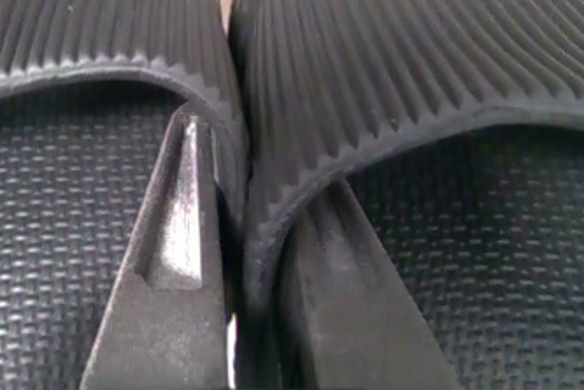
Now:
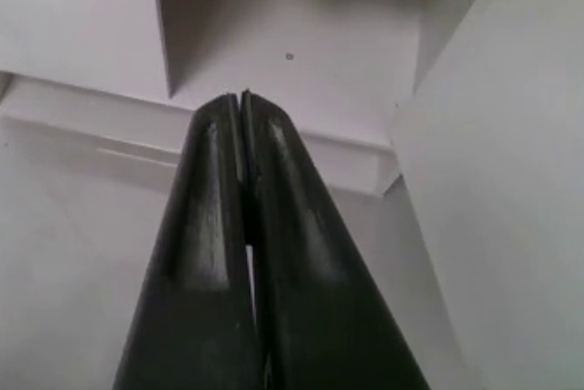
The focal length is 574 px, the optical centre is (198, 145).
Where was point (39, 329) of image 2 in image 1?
out of view
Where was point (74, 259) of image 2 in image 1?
out of view
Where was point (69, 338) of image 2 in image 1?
out of view
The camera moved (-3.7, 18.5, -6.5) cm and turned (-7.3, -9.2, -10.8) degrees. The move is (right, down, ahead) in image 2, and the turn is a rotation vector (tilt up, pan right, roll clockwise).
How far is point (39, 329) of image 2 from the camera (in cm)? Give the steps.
In image 1: out of view, so can't triangulate
Depth by eye ~ 77.1 cm
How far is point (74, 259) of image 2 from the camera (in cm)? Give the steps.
In image 1: out of view, so can't triangulate
Depth by eye ~ 80.0 cm
